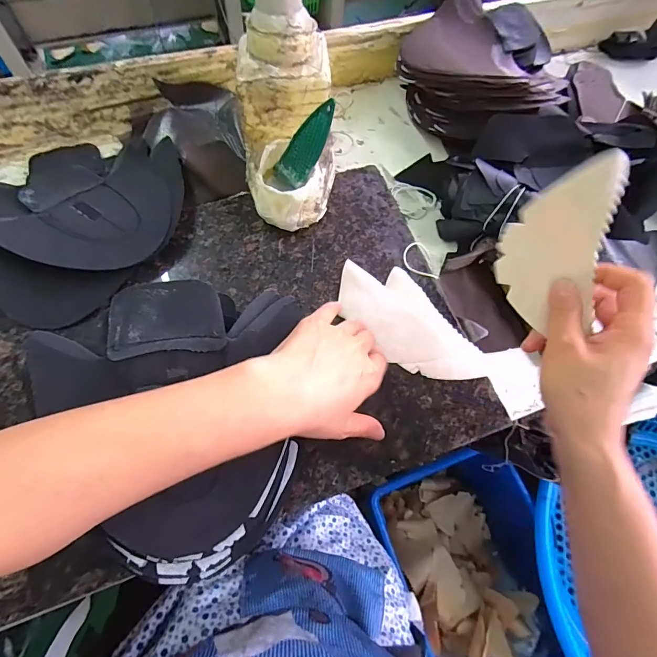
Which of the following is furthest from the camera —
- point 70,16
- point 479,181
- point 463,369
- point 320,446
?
point 70,16

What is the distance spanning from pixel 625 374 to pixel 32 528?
359mm

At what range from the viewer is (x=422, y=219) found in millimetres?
508

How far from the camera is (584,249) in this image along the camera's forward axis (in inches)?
11.71

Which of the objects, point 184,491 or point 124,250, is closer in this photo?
point 184,491

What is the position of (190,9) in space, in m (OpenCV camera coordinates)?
(-0.549, -1.272, 1.547)

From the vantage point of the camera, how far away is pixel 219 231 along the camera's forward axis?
1.503 feet

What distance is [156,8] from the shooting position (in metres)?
1.515

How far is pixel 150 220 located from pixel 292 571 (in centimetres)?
41.5

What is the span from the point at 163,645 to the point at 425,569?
54.8cm

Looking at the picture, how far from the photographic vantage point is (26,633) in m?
0.903

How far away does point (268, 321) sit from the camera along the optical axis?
330mm

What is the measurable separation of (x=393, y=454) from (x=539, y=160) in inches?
15.08

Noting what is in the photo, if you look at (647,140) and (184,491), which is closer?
(184,491)

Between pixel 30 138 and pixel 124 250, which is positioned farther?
pixel 30 138

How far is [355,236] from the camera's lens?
0.464 m

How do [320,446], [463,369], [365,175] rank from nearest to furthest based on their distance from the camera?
1. [320,446]
2. [463,369]
3. [365,175]

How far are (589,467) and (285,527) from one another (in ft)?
1.155

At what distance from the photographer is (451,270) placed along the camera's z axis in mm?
473

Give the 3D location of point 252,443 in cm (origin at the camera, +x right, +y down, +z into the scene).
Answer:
(-4.6, 6.9, 23.2)

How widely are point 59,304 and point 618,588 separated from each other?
568 millimetres

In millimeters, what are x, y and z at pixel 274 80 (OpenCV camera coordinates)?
(-55, -254, 398)

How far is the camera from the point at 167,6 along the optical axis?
4.998 feet
